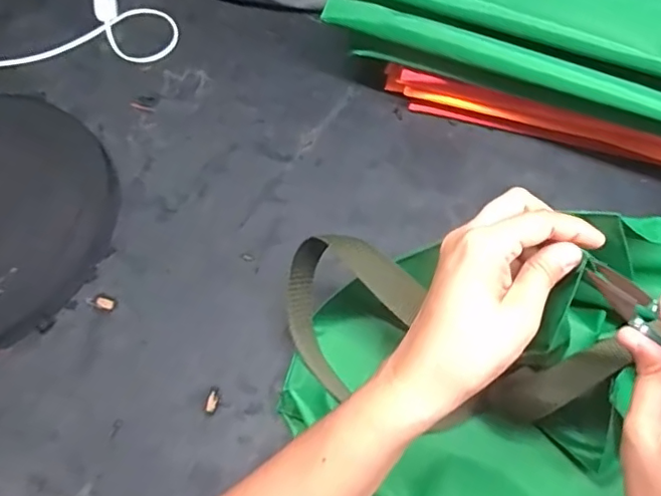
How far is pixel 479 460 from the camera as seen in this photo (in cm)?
44.0

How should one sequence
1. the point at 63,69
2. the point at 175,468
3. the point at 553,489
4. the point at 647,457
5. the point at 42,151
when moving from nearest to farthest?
the point at 647,457 → the point at 553,489 → the point at 175,468 → the point at 42,151 → the point at 63,69

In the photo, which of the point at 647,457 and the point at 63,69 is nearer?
the point at 647,457

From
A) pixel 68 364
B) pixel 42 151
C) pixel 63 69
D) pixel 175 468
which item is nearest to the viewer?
pixel 175 468

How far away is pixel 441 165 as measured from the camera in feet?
1.887

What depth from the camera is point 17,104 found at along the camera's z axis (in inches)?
26.57

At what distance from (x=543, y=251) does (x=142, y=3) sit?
67.1 centimetres

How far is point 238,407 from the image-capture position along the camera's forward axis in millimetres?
505

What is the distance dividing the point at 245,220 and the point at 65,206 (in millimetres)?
168

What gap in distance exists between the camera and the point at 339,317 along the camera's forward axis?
0.502m

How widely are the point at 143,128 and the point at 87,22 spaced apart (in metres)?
0.187

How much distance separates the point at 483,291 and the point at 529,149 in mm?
354

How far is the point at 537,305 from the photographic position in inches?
11.13

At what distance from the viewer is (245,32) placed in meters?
0.724

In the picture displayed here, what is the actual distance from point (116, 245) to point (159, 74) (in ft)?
0.746

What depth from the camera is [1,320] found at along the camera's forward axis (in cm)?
56.9

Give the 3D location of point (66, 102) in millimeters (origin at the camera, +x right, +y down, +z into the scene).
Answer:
(-282, -165, 694)

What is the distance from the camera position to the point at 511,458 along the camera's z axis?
43.8cm

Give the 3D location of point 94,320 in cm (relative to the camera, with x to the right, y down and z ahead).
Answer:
(-20.0, 6.2, 56.6)

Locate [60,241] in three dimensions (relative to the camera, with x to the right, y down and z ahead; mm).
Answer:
(-241, -10, 593)

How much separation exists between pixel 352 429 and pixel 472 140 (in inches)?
15.01

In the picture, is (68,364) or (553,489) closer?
(553,489)

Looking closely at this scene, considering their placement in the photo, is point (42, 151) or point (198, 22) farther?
point (198, 22)
